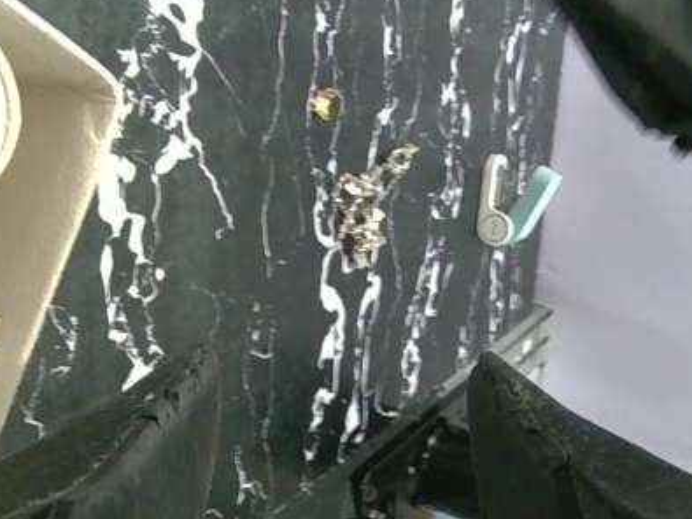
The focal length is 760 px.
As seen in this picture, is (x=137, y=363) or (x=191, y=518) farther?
(x=137, y=363)

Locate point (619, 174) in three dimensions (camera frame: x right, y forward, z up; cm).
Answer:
(25.7, 71.1, 7.9)

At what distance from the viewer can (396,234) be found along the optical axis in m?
0.456

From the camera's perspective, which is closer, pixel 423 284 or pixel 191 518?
pixel 191 518

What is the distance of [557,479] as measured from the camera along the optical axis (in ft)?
0.281

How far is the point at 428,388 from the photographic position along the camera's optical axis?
54.3 cm

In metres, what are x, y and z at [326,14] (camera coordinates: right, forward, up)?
(-0.009, 0.352, 0.112)

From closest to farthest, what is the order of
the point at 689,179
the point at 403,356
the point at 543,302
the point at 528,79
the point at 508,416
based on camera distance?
1. the point at 508,416
2. the point at 403,356
3. the point at 528,79
4. the point at 689,179
5. the point at 543,302

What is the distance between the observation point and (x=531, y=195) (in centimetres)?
54.8

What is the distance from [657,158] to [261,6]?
0.494 m

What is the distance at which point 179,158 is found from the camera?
0.285 meters

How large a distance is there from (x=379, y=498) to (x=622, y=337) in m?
0.371

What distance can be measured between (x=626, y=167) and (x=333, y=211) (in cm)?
42.0

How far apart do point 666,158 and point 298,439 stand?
46.5 cm

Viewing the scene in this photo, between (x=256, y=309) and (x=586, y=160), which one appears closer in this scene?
(x=256, y=309)

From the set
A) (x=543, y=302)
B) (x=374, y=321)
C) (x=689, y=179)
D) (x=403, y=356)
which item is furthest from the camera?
(x=543, y=302)

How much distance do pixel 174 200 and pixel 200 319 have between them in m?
0.054

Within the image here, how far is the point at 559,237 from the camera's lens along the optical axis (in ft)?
2.475

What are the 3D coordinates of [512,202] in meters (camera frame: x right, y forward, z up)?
(0.129, 0.587, 0.044)

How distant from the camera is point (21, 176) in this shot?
0.472 feet

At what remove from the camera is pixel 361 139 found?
1.312 feet

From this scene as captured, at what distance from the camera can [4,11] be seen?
12.3cm
